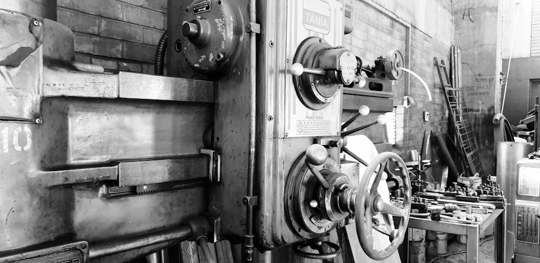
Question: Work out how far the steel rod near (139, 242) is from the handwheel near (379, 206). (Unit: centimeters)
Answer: 73.0 centimeters.

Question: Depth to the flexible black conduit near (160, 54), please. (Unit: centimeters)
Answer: 184.7 centimeters.

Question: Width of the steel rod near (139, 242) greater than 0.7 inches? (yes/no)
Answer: Yes.

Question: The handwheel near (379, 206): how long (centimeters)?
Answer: 32.5 centimeters.

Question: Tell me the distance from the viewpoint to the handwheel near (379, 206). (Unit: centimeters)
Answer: 160.8 centimeters.

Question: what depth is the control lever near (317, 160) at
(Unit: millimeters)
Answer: 1585 millimeters.

